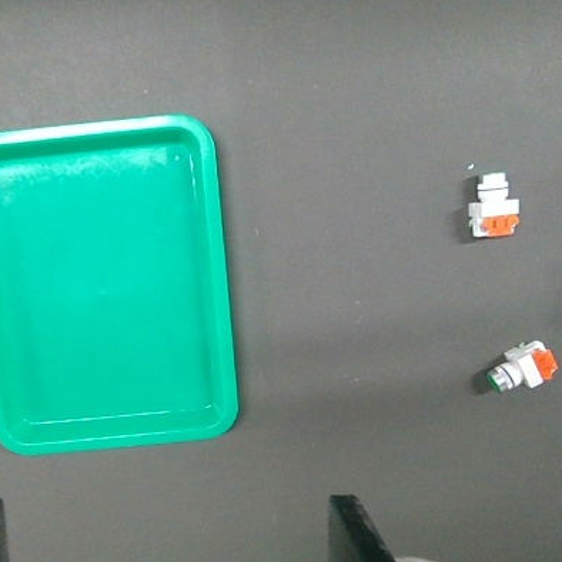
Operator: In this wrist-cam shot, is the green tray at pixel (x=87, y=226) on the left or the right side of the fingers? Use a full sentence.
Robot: To bring the tool in line with the green tray at pixel (x=87, y=226), nudge it left.
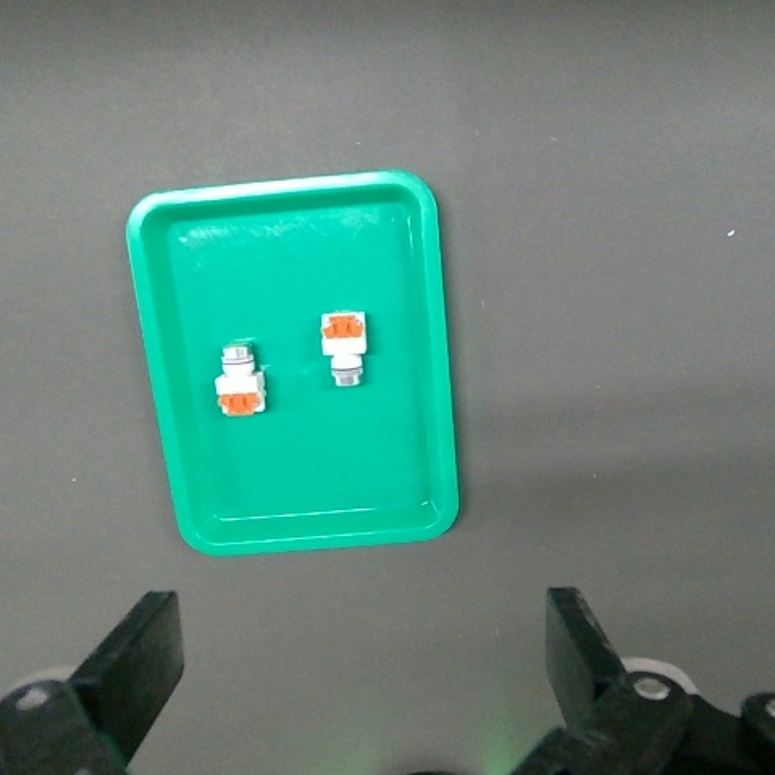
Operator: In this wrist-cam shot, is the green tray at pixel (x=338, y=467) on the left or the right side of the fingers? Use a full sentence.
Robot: To bring the tool in line with the green tray at pixel (x=338, y=467), nudge it left.
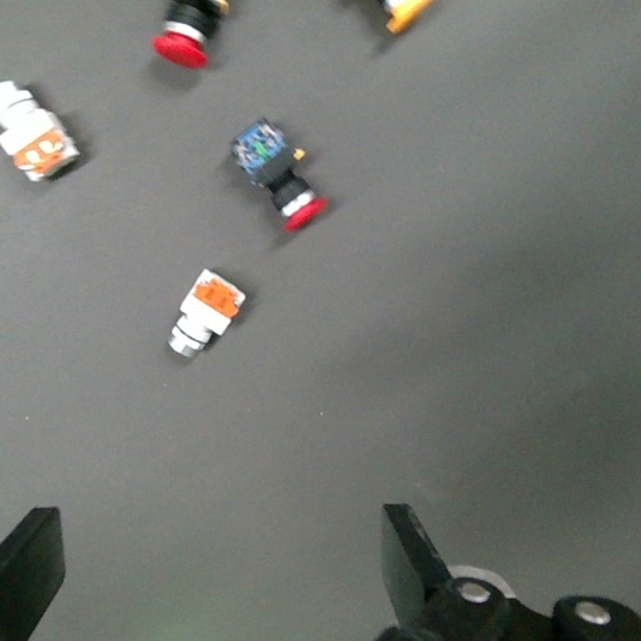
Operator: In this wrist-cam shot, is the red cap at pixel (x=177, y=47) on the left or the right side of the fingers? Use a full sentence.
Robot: To bring the tool in line with the red cap at pixel (x=177, y=47), nudge it left.
